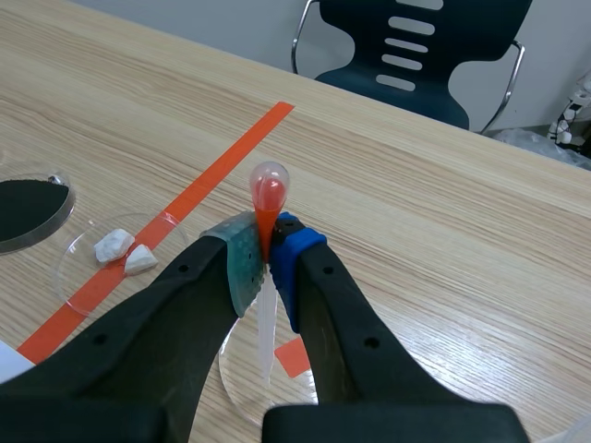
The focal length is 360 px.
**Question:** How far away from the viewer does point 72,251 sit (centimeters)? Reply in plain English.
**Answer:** About 26.6 centimetres from the camera.

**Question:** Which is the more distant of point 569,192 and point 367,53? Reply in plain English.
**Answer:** Point 367,53 is further away.

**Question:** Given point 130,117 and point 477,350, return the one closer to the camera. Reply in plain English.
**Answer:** Point 477,350 is in front.

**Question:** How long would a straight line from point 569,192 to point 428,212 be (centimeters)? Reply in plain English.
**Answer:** The distance is about 14.8 centimetres.

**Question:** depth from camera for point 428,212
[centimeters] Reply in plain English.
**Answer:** The depth is 31.2 centimetres.

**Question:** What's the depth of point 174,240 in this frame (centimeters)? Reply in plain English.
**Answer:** About 27.7 centimetres.

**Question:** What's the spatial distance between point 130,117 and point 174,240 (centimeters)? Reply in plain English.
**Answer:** Somewhere around 17.2 centimetres.

